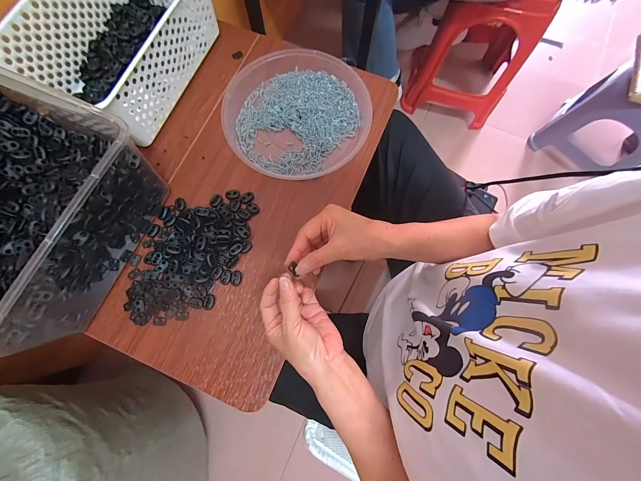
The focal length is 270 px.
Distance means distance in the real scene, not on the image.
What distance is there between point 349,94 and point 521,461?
496 mm

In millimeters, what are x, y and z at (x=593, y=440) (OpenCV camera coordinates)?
(144, 106, 143)

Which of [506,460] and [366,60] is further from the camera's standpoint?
[366,60]

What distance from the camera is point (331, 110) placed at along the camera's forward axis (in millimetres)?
455

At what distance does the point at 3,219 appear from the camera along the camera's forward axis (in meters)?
0.36

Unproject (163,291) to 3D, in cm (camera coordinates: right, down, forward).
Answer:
(-22.9, 7.4, 39.4)

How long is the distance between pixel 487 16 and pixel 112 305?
1.09 metres

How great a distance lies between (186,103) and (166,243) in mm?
253

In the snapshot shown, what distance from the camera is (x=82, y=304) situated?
362 mm

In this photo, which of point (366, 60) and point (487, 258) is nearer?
point (487, 258)

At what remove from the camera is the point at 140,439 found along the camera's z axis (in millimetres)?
514

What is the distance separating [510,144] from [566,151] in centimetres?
17.9

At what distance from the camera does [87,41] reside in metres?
0.46

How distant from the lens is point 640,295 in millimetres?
158

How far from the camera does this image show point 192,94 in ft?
1.56

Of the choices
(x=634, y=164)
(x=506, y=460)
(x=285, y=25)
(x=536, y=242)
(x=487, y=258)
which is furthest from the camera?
(x=285, y=25)

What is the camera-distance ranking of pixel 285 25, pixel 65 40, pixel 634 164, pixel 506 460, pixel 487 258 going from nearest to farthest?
pixel 506 460 < pixel 487 258 < pixel 65 40 < pixel 634 164 < pixel 285 25

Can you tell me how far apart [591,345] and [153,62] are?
1.839ft

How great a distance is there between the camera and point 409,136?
0.53m

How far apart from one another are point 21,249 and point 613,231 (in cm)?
60.3

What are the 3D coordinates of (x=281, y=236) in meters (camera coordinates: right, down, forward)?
(-0.063, -0.006, 0.433)

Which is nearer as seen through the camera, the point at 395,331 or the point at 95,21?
the point at 395,331

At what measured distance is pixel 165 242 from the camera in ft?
1.32
